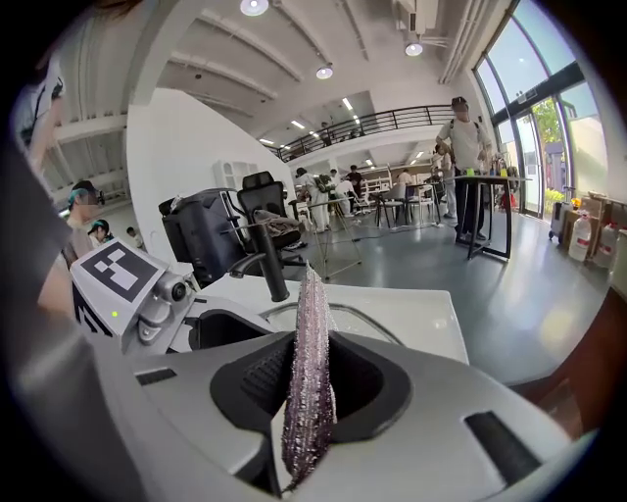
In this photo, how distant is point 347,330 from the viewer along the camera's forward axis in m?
0.214

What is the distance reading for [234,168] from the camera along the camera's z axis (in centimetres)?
238.3

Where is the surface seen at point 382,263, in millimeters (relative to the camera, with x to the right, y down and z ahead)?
(663, 97, 1385)

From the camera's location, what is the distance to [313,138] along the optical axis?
16.098ft

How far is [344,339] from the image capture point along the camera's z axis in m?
0.079

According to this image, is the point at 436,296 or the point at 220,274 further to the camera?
the point at 220,274

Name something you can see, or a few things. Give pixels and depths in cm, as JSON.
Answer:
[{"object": "scrubbing cloth", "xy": [310, 363], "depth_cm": 6.6}]

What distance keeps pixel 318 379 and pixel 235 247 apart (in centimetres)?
154.7

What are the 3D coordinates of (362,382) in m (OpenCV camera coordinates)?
(0.025, 0.068, 0.060)

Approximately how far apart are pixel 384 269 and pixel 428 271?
0.387 meters

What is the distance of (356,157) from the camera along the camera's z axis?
474.7 cm

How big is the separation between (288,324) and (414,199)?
2.935 m

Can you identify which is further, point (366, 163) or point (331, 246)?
point (366, 163)

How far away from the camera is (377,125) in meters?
4.147

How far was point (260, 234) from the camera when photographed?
28.1 centimetres

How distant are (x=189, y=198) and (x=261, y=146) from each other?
9.789ft

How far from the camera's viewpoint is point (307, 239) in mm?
2770
